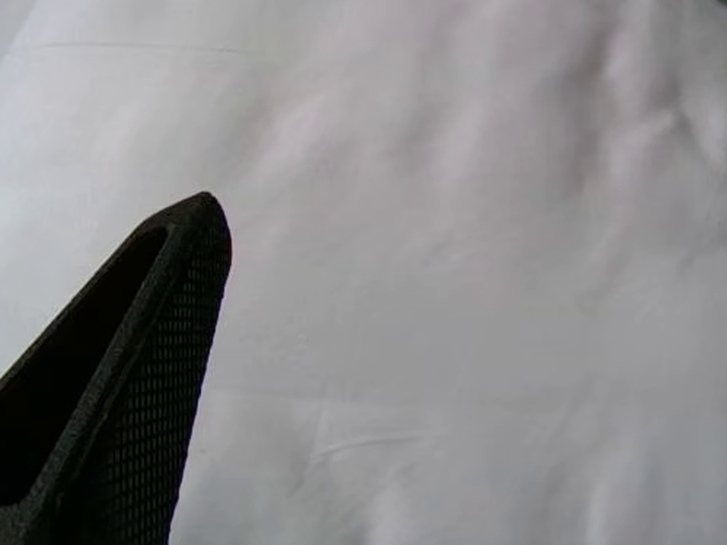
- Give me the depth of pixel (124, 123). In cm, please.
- 35.1 cm
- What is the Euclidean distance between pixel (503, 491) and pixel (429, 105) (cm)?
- 15.5 cm
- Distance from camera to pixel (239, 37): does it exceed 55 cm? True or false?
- false
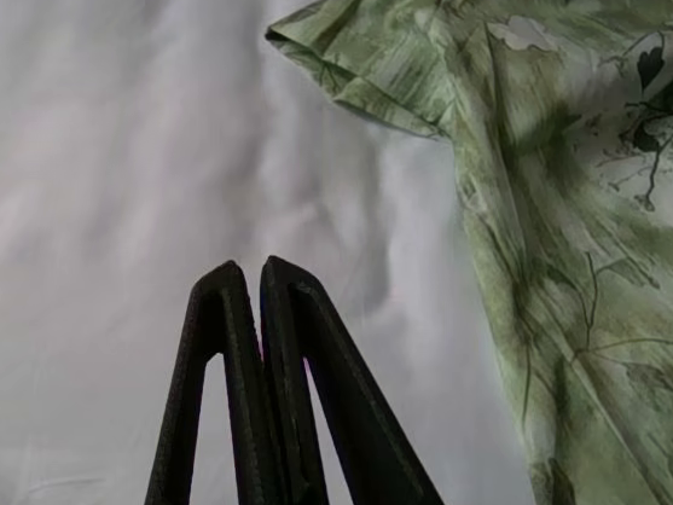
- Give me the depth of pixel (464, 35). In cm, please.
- 42.6 cm
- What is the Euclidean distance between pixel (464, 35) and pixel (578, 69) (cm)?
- 5.8 cm
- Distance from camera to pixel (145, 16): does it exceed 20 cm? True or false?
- true
